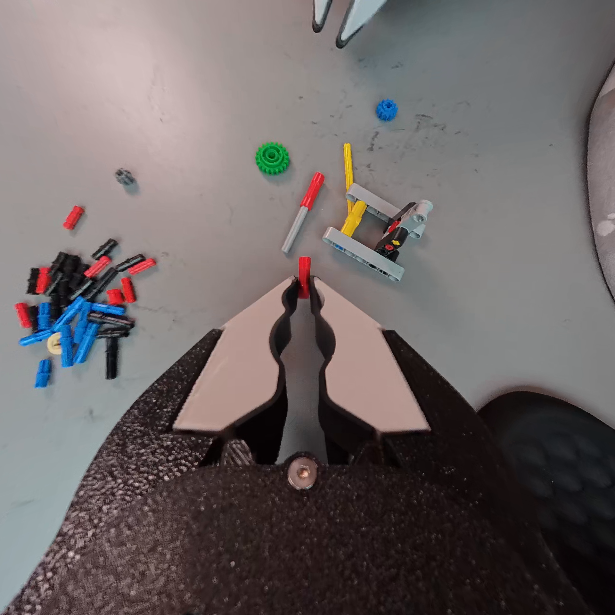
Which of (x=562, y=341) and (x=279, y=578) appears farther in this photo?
(x=562, y=341)

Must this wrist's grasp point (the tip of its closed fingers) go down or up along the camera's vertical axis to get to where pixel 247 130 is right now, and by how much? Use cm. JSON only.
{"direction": "up", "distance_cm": 10.5}

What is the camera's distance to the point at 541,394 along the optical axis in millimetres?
155

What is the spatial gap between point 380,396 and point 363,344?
2.2 cm

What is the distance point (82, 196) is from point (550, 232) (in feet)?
1.014

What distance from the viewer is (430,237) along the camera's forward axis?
0.564 ft

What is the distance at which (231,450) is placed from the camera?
5.8cm

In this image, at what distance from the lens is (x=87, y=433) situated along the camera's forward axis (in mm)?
148

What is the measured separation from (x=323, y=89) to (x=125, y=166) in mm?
143

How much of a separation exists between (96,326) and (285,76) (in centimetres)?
20.6

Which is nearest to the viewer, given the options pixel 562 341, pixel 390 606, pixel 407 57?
pixel 390 606

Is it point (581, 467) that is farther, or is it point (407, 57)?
point (407, 57)

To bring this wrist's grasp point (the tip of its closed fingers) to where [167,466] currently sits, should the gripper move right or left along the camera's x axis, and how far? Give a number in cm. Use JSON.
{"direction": "left", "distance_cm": 3.1}

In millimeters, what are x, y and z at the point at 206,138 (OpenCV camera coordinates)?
(-68, -113, 172)

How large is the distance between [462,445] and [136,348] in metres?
0.168

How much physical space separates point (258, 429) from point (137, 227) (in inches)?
6.21

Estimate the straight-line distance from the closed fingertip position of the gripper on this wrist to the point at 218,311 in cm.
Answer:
5.8

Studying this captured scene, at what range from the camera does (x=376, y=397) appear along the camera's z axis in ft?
0.235

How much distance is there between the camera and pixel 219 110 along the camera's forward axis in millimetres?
175

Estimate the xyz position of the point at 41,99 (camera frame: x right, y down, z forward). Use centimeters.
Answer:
(-17.5, -13.6, 16.9)

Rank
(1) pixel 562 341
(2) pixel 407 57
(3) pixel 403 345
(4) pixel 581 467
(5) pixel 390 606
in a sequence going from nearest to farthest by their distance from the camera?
(5) pixel 390 606 → (3) pixel 403 345 → (4) pixel 581 467 → (1) pixel 562 341 → (2) pixel 407 57

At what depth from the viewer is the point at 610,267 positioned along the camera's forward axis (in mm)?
167

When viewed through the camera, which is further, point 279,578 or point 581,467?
point 581,467

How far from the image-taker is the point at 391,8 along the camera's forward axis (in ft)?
0.626

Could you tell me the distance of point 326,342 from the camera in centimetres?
10.4

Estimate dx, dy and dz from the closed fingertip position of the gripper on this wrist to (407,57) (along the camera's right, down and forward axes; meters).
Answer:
(0.072, -0.167, 0.034)

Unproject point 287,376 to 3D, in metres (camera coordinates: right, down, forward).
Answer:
(-0.012, 0.042, 0.157)
